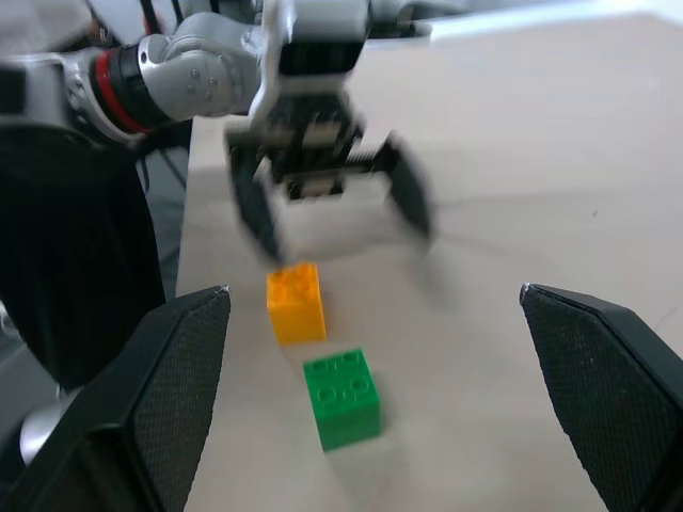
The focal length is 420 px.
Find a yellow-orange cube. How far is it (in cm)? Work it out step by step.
Location: (292, 288)
Opposite edges: (289, 267), (300, 342)
Size in pixels = sqrt((300 - 289)^2 + (342 - 267)^2) = 76 px
Real size: about 4.6 cm
Depth = focal length * real size / size in pixels = 420 * 4.6 / 76 = 25.4 cm
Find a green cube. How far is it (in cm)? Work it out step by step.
Location: (345, 397)
Opposite edges: (334, 355), (355, 441)
Size in pixels = sqrt((355 - 334)^2 + (441 - 355)^2) = 89 px
Real size: about 4.3 cm
Depth = focal length * real size / size in pixels = 420 * 4.3 / 89 = 20.3 cm
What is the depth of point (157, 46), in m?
0.28
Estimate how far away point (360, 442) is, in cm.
20.9
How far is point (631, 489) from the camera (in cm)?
6.5
